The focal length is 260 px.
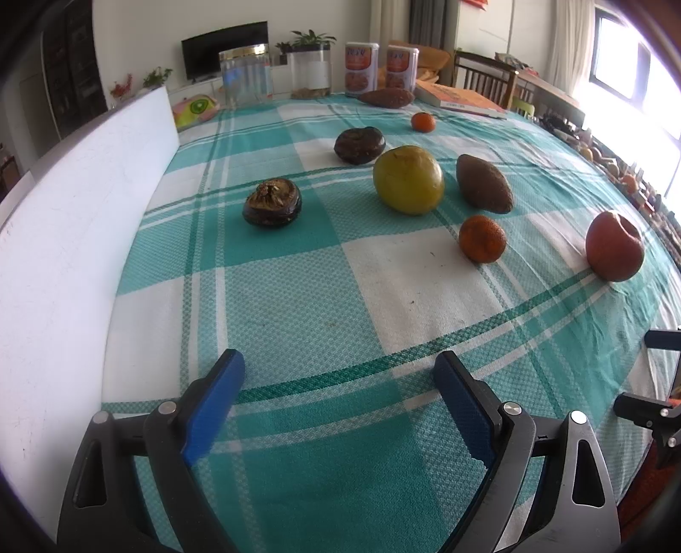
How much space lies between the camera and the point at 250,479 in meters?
0.079

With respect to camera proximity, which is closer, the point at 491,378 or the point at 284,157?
the point at 491,378

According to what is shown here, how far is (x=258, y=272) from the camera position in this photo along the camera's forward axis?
0.147 metres

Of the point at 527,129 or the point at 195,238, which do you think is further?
the point at 527,129

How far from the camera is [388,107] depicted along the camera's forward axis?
37.5cm

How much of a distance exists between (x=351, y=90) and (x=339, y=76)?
52 mm

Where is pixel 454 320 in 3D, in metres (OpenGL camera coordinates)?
(0.060, -0.023, -0.128)

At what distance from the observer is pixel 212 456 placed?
0.084 m

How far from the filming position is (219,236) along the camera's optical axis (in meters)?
0.167

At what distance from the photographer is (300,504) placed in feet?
0.243

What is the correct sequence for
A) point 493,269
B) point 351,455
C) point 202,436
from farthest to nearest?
point 493,269
point 351,455
point 202,436

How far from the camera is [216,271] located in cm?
14.7

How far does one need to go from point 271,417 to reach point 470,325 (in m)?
0.107

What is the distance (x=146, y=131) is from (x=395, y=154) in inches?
9.73

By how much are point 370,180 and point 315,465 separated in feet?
0.667

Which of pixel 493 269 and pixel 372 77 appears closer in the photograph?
pixel 493 269

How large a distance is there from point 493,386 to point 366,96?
1.484ft

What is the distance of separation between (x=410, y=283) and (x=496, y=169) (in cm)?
12.7

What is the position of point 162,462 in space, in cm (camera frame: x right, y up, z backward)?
(-4.5, -4.7, -4.2)

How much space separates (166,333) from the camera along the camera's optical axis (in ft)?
0.392

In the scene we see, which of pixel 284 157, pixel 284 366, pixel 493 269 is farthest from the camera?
pixel 284 157

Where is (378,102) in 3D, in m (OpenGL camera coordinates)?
(0.065, 0.295, -0.372)

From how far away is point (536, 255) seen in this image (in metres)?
0.162
